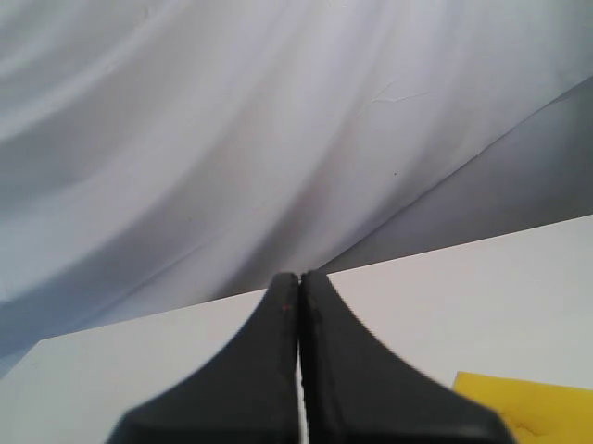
**Tell which is farther away: the point at (x=475, y=288) or the point at (x=524, y=180).**
The point at (x=524, y=180)

**How far is the point at (x=536, y=336) from me, looking through this camera?**
33.6 cm

**If I'm looking through this camera, how far away is the point at (x=501, y=83)?**
64.6 cm

**In three-dimensional space, how far apart are the point at (x=501, y=83) and the point at (x=269, y=51)?**
32.9 cm

**Give the depth of the point at (x=299, y=125) relative to the camera.**
66.6 cm

**Let me know the depth of the point at (x=269, y=51).**
63.2 cm

**How far back from the lens is the point at (x=510, y=171)?**
70.0 cm

